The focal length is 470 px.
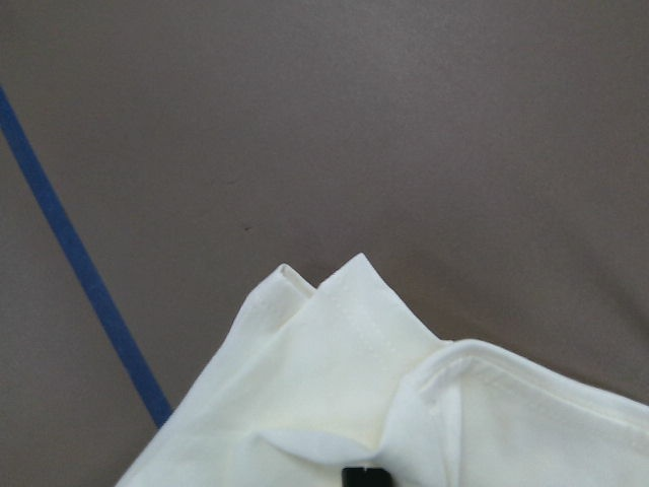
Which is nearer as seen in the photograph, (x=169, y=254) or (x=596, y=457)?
(x=596, y=457)

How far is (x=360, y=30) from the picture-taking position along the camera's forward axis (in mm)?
201

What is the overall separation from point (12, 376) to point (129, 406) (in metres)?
0.063

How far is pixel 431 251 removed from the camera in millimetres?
187

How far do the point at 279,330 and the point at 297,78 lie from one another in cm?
10.8

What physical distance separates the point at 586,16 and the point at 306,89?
0.376 ft

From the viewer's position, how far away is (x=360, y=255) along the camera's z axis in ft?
0.620

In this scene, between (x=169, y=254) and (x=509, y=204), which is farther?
(x=169, y=254)

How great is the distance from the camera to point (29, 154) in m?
0.228

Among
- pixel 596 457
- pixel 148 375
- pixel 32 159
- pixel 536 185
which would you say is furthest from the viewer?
pixel 32 159

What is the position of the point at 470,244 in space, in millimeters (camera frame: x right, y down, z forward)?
(57, 1, 184)

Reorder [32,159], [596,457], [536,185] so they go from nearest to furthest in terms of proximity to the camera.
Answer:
1. [596,457]
2. [536,185]
3. [32,159]

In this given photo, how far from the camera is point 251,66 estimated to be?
209mm

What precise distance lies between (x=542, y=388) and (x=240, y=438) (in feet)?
0.386

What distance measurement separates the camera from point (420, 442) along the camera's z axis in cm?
16.9

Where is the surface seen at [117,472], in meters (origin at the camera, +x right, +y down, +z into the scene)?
(-0.091, 0.101, 0.205)

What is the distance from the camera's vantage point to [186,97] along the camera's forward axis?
0.703 ft

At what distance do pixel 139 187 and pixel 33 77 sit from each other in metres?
0.083

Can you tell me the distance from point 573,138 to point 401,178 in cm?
6.7

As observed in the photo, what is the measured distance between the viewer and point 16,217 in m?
0.227

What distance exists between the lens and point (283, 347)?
0.633ft

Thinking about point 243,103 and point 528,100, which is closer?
point 528,100

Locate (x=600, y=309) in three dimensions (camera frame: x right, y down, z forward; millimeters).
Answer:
(101, 25, 172)
